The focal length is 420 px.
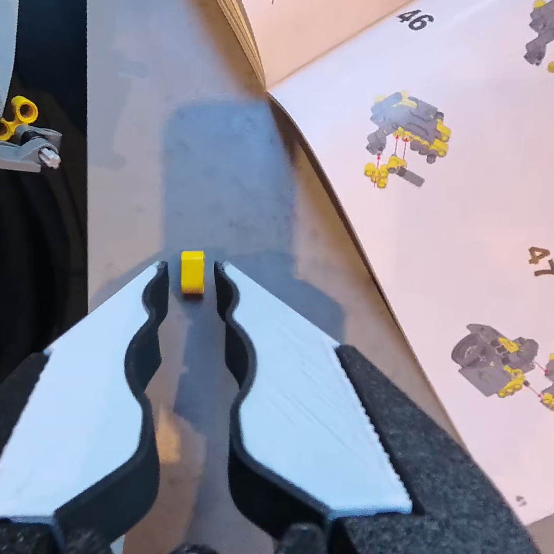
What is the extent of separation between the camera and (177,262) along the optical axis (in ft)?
0.512

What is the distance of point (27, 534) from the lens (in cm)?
5.1

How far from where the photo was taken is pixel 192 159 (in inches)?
6.22

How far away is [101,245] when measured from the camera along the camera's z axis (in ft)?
0.503

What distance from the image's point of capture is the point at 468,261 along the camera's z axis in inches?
6.29

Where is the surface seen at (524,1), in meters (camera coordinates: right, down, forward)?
(0.073, -0.084, 0.156)

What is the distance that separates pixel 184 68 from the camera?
15.9 cm

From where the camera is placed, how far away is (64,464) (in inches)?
2.43

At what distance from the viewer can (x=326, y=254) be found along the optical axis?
161 millimetres

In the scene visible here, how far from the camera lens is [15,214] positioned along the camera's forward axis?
21.3cm

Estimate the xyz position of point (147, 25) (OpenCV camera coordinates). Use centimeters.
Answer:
(-5.1, -9.4, 15.9)

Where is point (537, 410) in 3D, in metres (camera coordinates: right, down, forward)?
(0.087, 0.048, 0.164)
